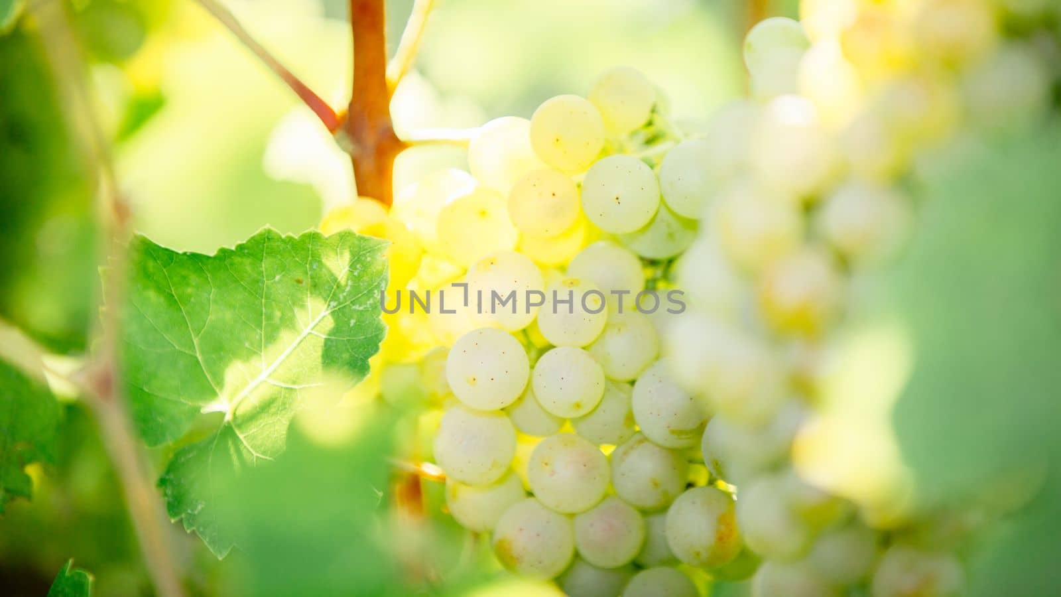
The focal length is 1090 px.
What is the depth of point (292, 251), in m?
0.186
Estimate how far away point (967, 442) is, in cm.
12.2
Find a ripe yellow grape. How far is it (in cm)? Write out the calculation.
Position in the image: (475, 226)
Edges: (440, 247), (507, 208)
Size in the image = √((507 - 440)² + (247 - 208)²) = 78 px
Actual size ≈ 1.4 cm
Depth = focal length · actual size / size in the image = 1090 · 1.4 / 78 = 19.6 cm
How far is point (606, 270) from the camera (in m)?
0.201
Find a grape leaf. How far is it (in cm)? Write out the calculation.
Position in the image: (242, 349)
Edges: (159, 483), (344, 231)
Size in the image = √((344 - 159)² + (483 - 231)²) = 313 px
Actual size ≈ 5.3 cm
Depth = focal length · actual size / size in the image = 1090 · 5.3 / 313 = 18.5 cm
